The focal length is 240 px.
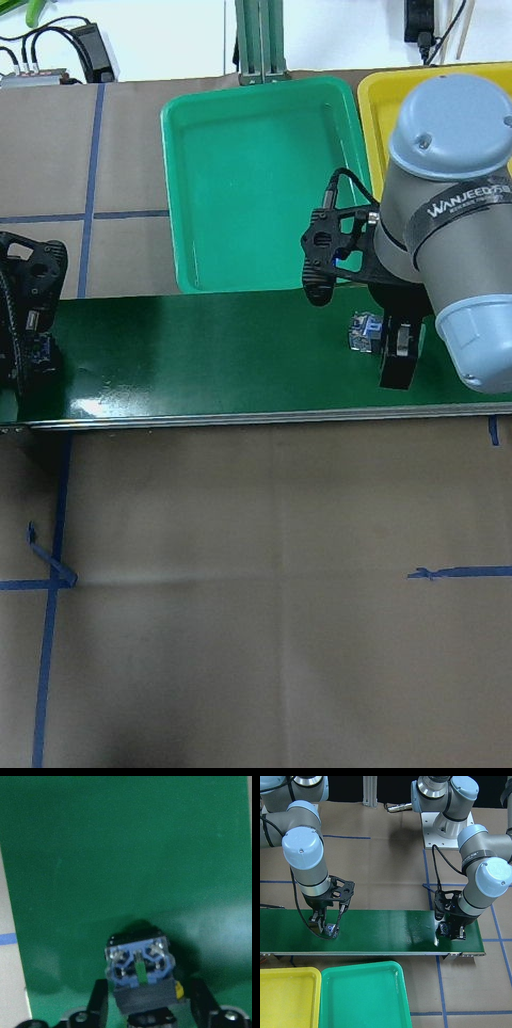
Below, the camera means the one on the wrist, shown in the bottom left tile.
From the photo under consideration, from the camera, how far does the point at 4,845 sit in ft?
0.470

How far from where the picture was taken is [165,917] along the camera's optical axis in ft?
0.484

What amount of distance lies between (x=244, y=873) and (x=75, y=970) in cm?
11.9

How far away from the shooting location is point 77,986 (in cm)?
15.3

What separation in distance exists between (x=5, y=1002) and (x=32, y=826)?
0.175 meters

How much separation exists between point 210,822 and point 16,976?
0.210 m

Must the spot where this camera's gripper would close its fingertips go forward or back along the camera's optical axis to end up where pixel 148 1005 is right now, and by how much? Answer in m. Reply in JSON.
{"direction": "back", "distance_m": 0.028}

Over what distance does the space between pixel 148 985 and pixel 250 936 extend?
0.233 feet

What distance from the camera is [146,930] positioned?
14.6 cm

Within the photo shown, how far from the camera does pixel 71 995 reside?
0.154m

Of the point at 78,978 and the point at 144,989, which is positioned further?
the point at 78,978

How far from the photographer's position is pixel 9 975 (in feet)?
0.751

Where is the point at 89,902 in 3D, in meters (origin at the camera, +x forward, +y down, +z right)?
(0.147, 0.000, -0.022)

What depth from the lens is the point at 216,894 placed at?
14.5 cm

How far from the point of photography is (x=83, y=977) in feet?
0.499

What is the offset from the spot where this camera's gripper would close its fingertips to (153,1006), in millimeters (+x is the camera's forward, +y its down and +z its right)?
(-28, -1, -2)

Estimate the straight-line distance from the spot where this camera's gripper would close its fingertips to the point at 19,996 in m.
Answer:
0.140

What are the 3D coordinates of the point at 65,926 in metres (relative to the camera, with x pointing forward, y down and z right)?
(0.149, 0.015, -0.037)

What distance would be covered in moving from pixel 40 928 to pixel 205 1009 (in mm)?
104

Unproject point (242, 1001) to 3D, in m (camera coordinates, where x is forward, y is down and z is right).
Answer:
(0.153, 0.064, 0.075)

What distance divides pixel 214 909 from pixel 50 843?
0.105m

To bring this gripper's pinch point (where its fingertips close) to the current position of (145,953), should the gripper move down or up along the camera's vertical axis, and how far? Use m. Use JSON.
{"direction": "up", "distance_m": 0.031}

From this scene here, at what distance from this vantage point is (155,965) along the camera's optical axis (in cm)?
13.2
